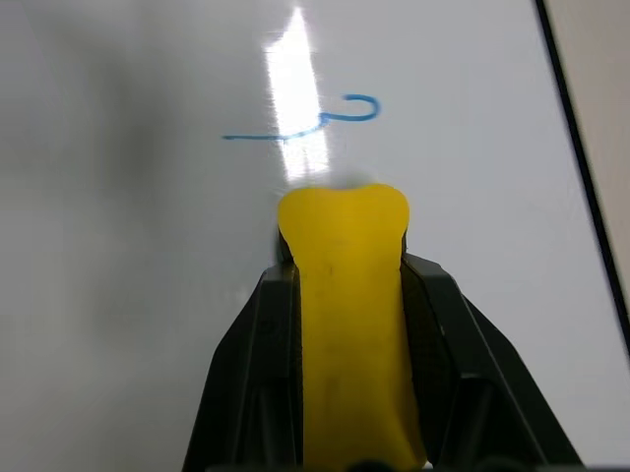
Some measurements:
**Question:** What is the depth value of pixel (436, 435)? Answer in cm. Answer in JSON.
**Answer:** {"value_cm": 6.7}

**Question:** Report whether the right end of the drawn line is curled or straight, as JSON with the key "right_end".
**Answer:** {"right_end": "curled"}

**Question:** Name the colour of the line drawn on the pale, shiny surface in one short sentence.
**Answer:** The drawn line is blue.

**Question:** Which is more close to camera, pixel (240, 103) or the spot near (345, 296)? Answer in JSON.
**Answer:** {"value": "spot near (345, 296)"}

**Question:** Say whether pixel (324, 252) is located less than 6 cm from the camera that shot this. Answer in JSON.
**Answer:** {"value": false}

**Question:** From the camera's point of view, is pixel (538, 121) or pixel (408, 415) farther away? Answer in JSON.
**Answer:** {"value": "pixel (538, 121)"}

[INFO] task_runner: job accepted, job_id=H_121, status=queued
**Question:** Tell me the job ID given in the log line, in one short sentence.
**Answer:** The job ID is H_121.

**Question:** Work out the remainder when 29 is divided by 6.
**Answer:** The remainder is 5.

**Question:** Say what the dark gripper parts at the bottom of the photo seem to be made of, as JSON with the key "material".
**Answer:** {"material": "plastic"}

